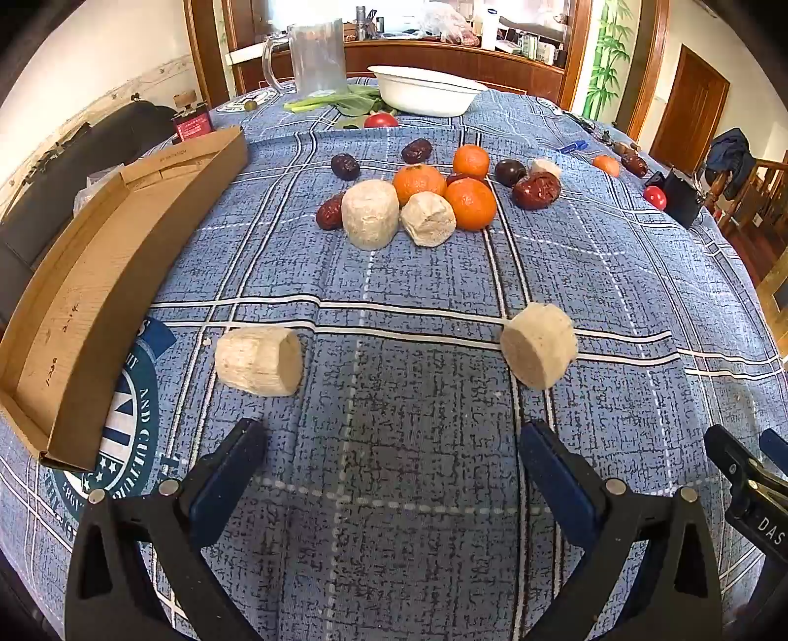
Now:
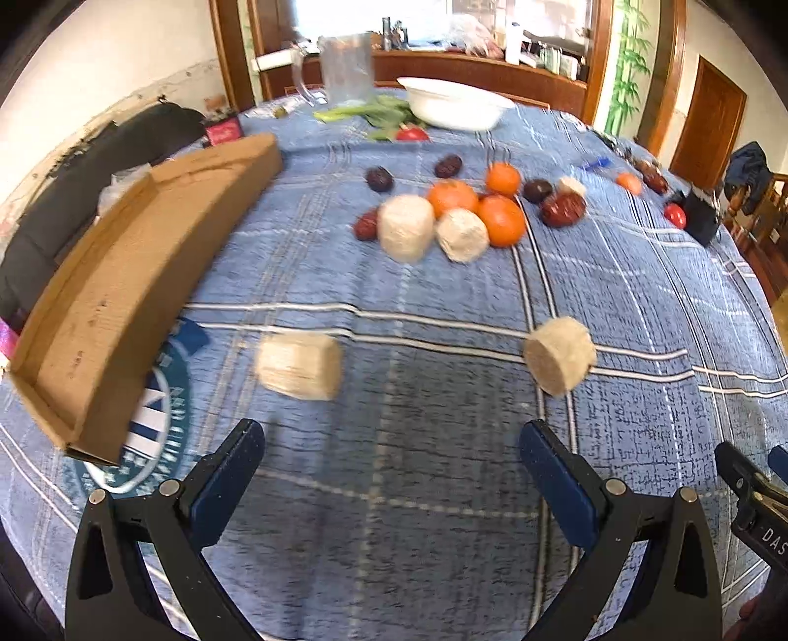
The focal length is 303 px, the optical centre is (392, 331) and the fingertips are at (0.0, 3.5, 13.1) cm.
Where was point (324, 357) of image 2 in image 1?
[285, 351]
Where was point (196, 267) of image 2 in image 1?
[162, 265]
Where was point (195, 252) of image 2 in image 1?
[162, 249]
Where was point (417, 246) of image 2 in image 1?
[381, 232]
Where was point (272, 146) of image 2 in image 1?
[239, 138]
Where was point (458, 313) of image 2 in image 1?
[425, 300]
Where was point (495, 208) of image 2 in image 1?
[463, 190]
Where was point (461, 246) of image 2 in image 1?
[428, 230]
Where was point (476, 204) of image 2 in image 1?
[443, 187]
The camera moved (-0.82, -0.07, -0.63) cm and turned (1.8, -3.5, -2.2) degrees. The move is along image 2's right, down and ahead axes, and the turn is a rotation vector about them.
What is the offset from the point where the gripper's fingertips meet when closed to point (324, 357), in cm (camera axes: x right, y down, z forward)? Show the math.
Match in image 1: (285, 351)
Lens distortion: too large to triangulate
Estimated depth ≈ 11.3 cm
Right of the camera = (x − centre x) × depth ÷ focal length = (324 − 392) × 11.3 ÷ 303 = -2.5 cm
Down from the camera = (y − centre y) × depth ÷ focal length = (357 − 331) × 11.3 ÷ 303 = 1.0 cm
Offset = (right, down, depth) − fingertips = (-2.5, 1.0, 11.3) − (0.0, 3.5, 13.1) = (-2.5, -2.5, -1.8) cm
Would the fingertips close on that exact spot? no
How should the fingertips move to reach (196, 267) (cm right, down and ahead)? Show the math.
Match in image 1: (162, 265)
Lens distortion: too large to triangulate
Estimated depth ≈ 16.6 cm
Right of the camera ≈ -12.9 cm
Down from the camera ≈ -4.2 cm
Offset = (right, down, depth) − fingertips = (-12.9, -4.2, 16.6) − (0.0, 3.5, 13.1) = (-12.9, -7.7, 3.5) cm
Would the fingertips close on that exact spot? no
